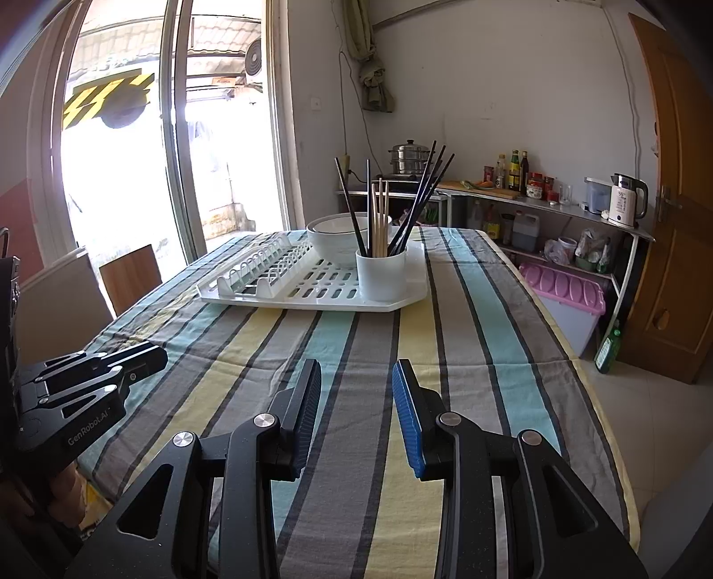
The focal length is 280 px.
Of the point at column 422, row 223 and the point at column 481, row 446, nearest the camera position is the point at column 481, row 446.
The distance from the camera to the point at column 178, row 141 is 37.6 in.
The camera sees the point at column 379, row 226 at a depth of 15.5 in.
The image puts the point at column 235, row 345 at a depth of 12.5 in.
